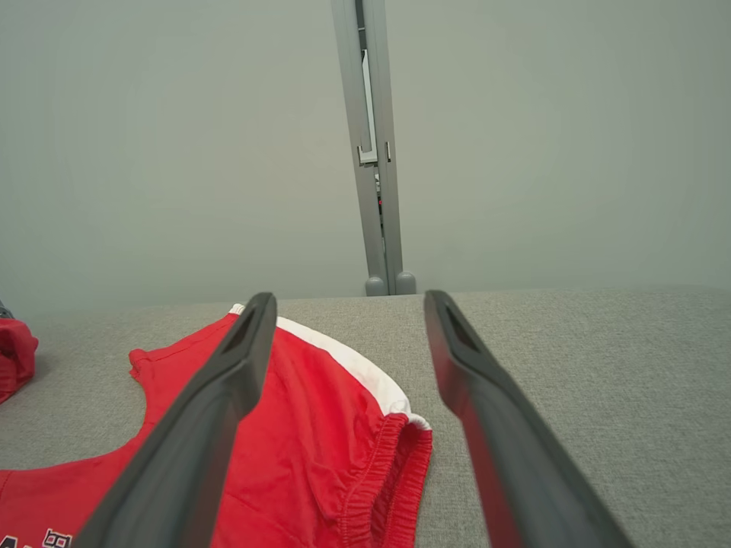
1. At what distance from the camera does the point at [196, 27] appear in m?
0.540 m.
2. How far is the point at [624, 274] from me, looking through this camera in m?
0.669 m.
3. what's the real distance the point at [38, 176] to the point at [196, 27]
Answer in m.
0.422 m.
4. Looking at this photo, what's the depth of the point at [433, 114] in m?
0.579 m.
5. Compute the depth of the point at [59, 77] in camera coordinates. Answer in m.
0.571 m.
